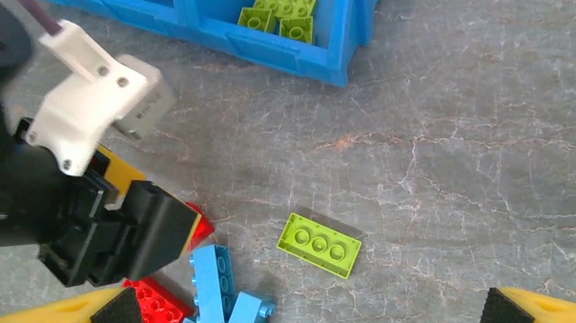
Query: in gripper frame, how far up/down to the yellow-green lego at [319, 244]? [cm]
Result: Down 12.2 cm
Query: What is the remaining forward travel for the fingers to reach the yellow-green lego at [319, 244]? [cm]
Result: 18.0 cm
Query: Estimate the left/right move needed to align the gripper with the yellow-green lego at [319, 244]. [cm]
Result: Right 0.9 cm
